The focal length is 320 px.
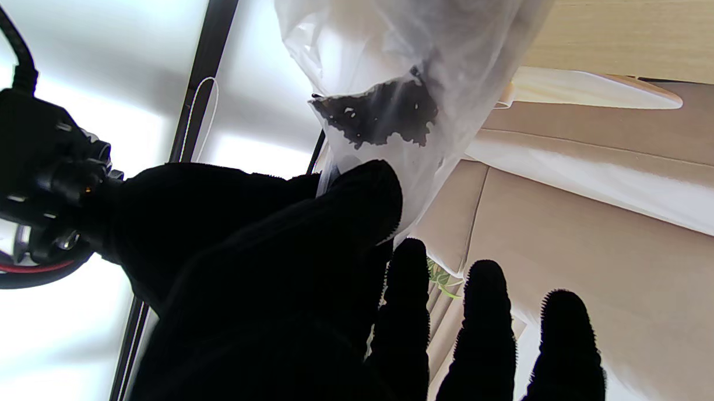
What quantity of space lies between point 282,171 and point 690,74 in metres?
1.003

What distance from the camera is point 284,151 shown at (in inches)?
42.64

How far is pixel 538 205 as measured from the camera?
54.3 cm

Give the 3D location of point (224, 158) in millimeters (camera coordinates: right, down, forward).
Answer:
(-410, -131, 987)

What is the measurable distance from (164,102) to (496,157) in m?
0.800

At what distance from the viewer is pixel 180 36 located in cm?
76.8

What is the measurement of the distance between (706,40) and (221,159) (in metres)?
1.019

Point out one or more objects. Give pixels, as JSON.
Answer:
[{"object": "dark tea bags", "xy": [380, 113]}]

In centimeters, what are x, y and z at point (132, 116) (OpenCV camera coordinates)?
(-55.5, -20.9, 78.7)

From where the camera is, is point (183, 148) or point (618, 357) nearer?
point (618, 357)

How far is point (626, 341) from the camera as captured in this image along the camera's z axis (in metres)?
0.399

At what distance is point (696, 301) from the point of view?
36.7 cm

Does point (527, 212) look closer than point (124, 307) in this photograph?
Yes

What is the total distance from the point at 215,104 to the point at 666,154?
952 millimetres

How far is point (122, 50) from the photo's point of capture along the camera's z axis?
71.4 cm

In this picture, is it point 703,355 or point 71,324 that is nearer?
point 703,355

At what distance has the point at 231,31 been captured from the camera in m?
0.827

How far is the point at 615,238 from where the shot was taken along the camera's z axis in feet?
1.472
